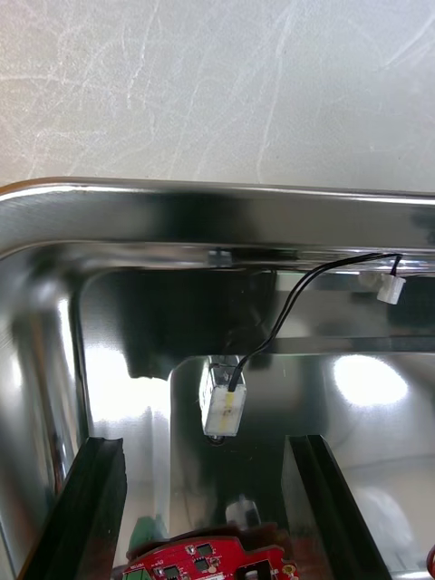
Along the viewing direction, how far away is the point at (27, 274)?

Roughly 8 centimeters.

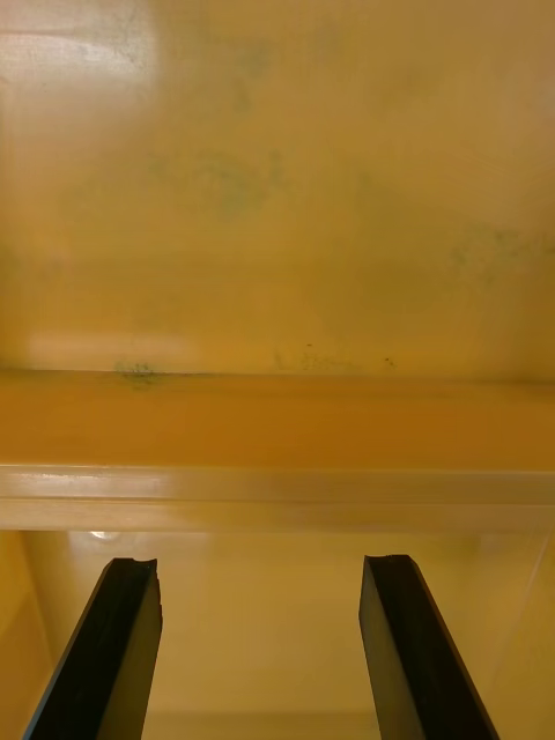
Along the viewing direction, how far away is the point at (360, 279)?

Roughly 20 centimeters.

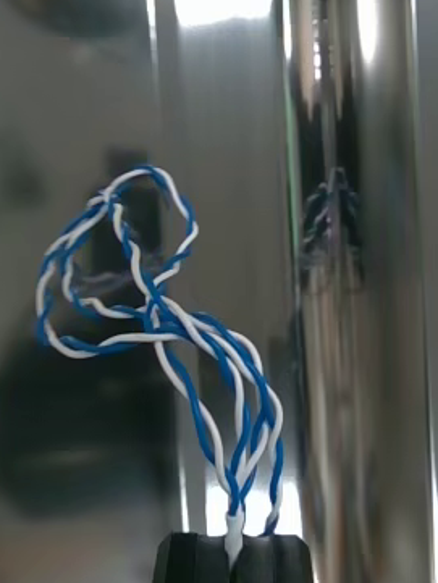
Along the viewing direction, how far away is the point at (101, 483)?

Roughly 15 centimeters.

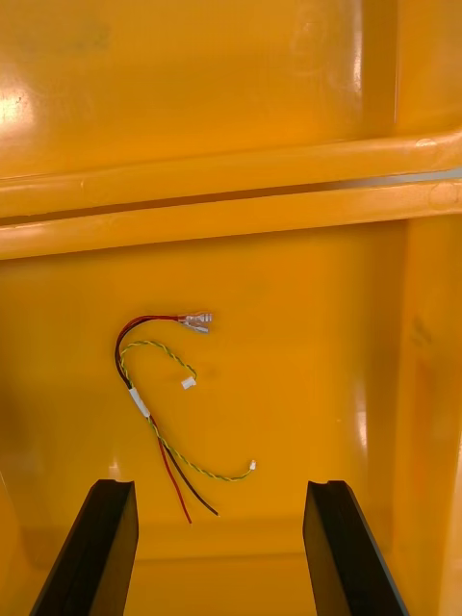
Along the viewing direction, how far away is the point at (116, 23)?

Roughly 20 centimeters.

